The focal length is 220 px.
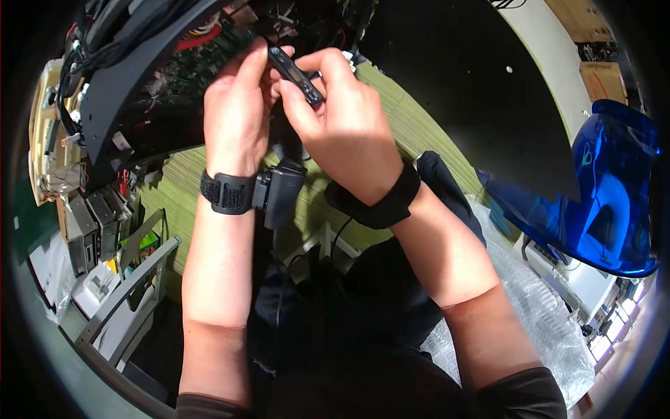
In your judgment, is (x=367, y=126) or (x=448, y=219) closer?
(x=367, y=126)

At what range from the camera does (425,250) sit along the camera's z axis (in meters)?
0.19

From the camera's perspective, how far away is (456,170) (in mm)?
731

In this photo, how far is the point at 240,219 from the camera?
18.4 cm

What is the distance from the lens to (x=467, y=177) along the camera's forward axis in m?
0.75

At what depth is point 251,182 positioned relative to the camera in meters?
0.17

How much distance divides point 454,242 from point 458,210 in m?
0.14

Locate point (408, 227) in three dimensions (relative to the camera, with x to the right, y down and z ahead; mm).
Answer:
(58, 17, 177)

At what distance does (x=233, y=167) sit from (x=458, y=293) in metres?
0.26

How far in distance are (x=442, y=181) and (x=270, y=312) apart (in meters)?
0.38

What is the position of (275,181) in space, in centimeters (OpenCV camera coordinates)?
(-5.6, -2.3, 18.1)

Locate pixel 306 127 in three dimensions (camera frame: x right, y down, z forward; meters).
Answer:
(-0.026, -0.061, 0.154)

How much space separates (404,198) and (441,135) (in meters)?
0.67

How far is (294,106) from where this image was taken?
154 millimetres

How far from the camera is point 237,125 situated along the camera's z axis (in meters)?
0.14

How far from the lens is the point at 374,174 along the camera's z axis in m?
0.15

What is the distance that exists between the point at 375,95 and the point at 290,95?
68mm

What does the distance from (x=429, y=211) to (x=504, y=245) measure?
0.56 m

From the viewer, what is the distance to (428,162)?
0.42 metres
